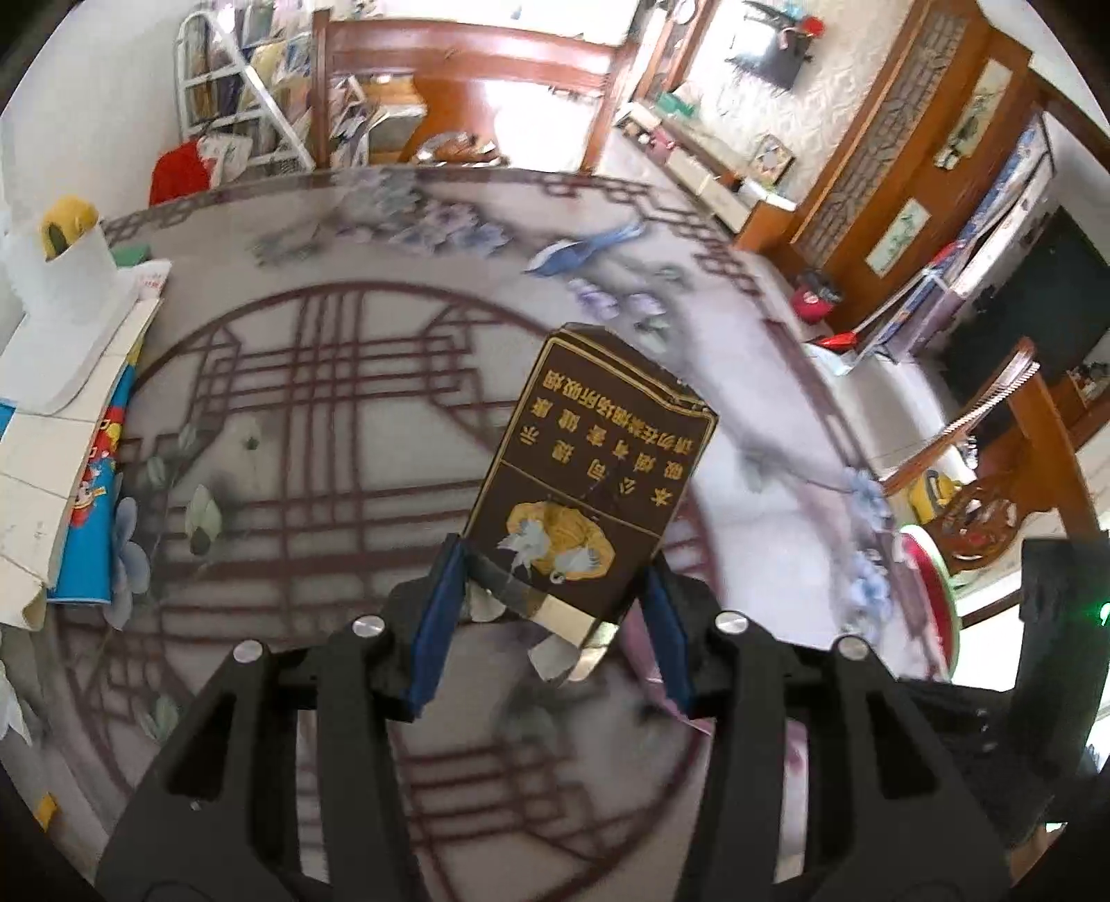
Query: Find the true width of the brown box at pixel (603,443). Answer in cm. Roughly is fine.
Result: 5 centimeters
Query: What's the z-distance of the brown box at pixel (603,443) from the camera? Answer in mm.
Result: 103 millimeters
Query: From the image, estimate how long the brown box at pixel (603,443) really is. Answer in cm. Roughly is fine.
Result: 7 centimeters
